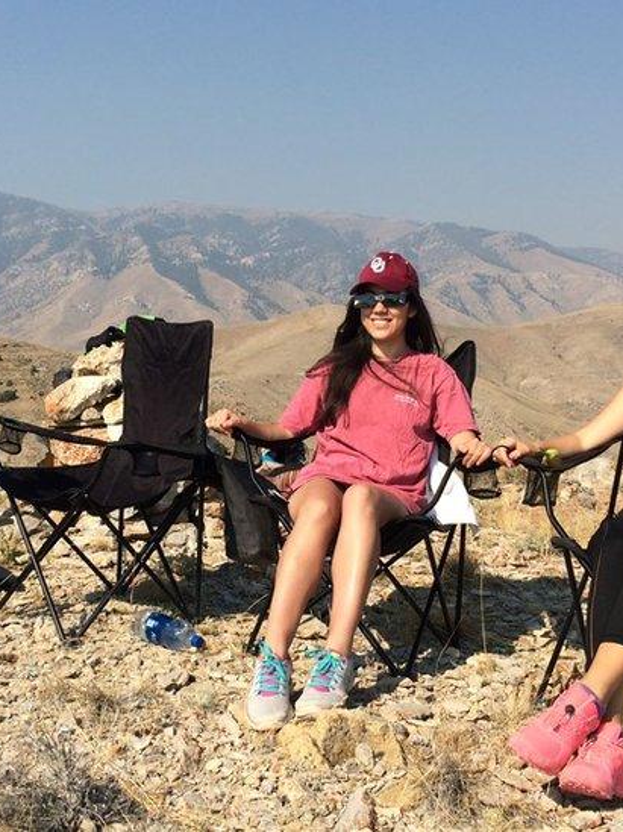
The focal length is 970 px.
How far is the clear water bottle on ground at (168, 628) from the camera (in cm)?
395.1
